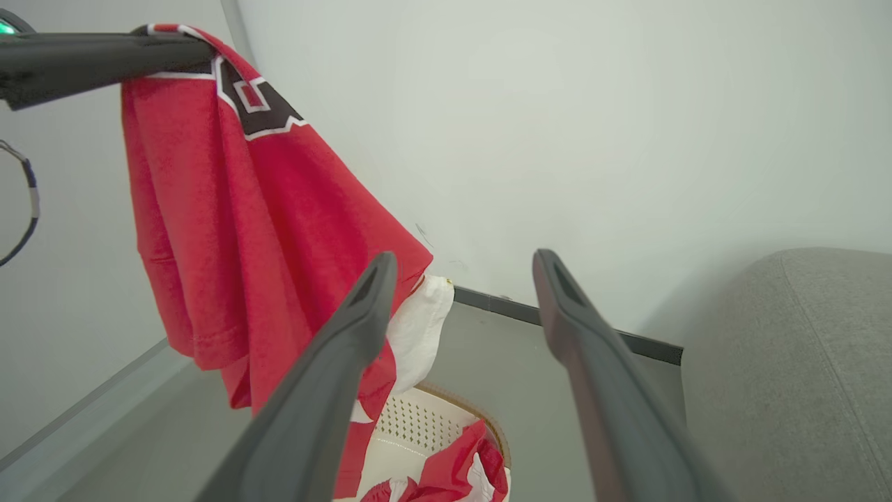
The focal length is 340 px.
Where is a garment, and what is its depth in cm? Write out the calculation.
Location: (265, 229)
Edge pixels: (149, 281), (312, 128)
Size in pixels = sqrt((312 - 149)^2 + (281 - 128)^2) = 224 px
True size: about 11.0 cm
Distance from the camera = focal length * true size / size in pixels = 340 * 11.0 / 224 = 16.7 cm
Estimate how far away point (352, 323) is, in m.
0.081
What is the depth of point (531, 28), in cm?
44.2
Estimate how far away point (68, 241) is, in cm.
47.3
